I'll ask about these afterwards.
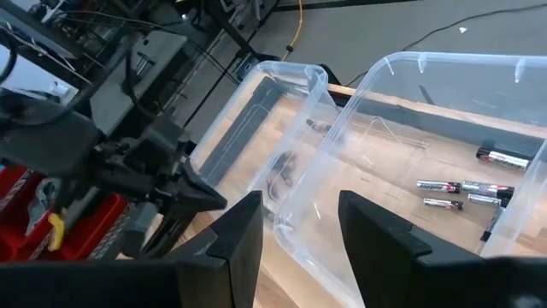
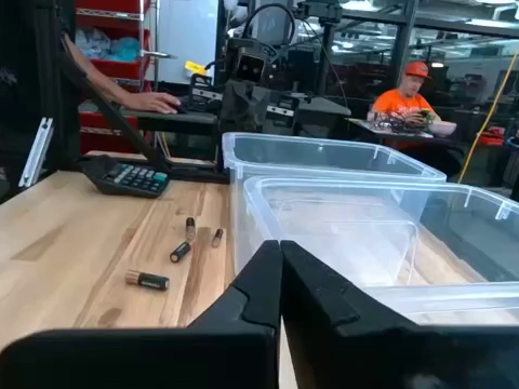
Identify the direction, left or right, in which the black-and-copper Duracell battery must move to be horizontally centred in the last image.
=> right
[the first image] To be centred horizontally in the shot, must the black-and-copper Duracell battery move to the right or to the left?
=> left
